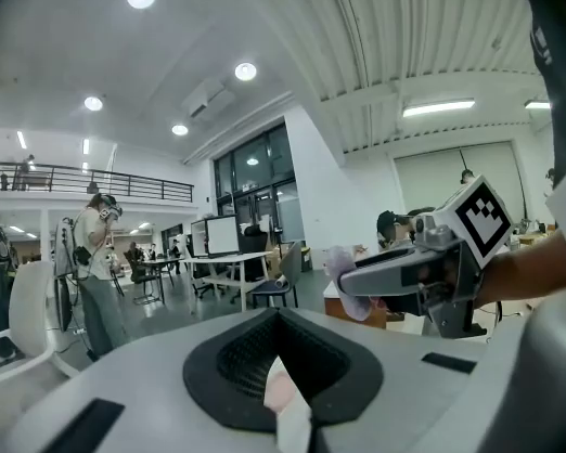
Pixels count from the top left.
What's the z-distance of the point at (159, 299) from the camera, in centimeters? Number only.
237

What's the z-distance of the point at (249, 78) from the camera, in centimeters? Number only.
321

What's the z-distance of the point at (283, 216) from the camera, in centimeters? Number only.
468

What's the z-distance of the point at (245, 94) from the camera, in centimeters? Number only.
397

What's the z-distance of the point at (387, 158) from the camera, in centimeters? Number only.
317

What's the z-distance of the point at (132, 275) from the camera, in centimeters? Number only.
237

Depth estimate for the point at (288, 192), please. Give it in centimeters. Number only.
459

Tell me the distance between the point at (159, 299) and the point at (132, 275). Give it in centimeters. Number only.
76

